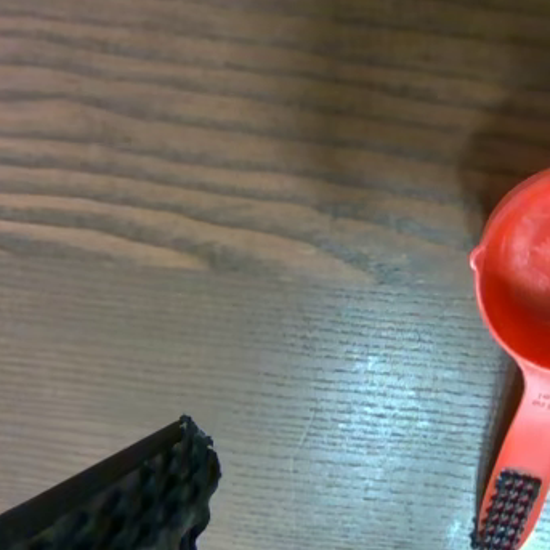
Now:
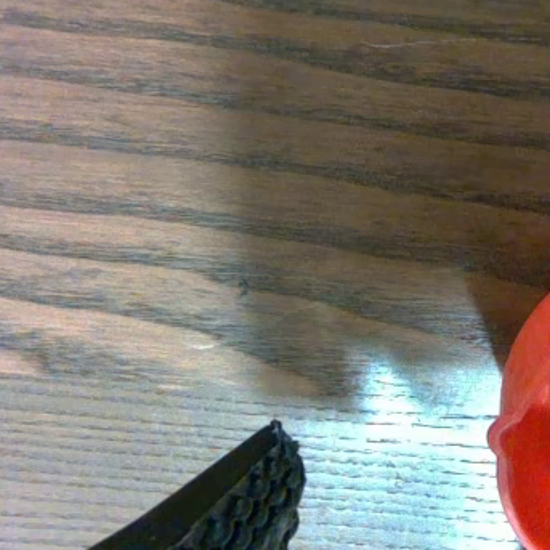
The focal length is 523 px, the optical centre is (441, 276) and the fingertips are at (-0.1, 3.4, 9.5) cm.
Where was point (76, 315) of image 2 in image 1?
[236, 232]
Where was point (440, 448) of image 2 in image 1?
[445, 319]
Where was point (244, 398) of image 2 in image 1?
[329, 286]
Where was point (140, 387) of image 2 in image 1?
[267, 278]
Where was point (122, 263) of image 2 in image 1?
[266, 201]
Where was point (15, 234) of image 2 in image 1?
[208, 183]
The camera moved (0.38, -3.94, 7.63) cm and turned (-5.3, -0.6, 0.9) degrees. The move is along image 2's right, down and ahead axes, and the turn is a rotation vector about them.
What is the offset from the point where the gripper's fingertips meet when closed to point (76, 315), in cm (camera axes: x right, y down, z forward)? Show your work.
Same point in image 1: (236, 232)
Lens distortion: small
With the camera's turn undone = (236, 232) rotated by (5.3, 0.6, -0.9) degrees = (239, 186)
Parallax in x = 239 - 76 = 163 px
Pixels from centre = 239 - 441 = -202 px
Depth = (focal length * move right - pixels from centre * move ahead) / parallax = (523 * 0.38 - (-202) * 7.63) / 163 = (198.74 - (-1541.26)) / 163 = 1740 / 163 = 10.7 cm
Right of the camera = (x - centre x) * depth / focal length = (76 - 441) * 10.7 / 523 = -7.5 cm
Down from the camera = (y - centre y) * depth / focal length = (315 - 276) * 10.7 / 523 = 0.8 cm
From the fingertips = (right, down, depth) - fingertips = (-7.5, 0.8, 10.7) - (-0.1, 3.4, 9.5) = (-7.4, -2.6, 1.2) cm
Between the fingers? no
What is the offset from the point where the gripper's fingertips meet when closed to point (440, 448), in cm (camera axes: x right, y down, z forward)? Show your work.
Same point in image 1: (445, 319)
Lens distortion: small
With the camera's turn undone = (445, 319) rotated by (5.3, 0.6, -0.9) degrees = (451, 270)
Parallax in y = 270 - 448 = -178 px
Pixels from centre = 270 - 276 = -6 px
Depth = (focal length * move down - pixels from centre * move ahead) / parallax = (523 * (-3.94) - (-6) * 7.63) / (-178) = (-2060.62 - (-45.78)) / (-178) = -2014.84 / (-178) = 11.3 cm
Right of the camera = (x - centre x) * depth / focal length = (440 - 441) * 11.3 / 523 = 0.0 cm
Down from the camera = (y - centre y) * depth / focal length = (448 - 276) * 11.3 / 523 = 3.7 cm
From the fingertips = (right, down, depth) - fingertips = (0.0, 3.7, 11.3) - (-0.1, 3.4, 9.5) = (0.1, 0.3, 1.8) cm
Between the fingers? maybe
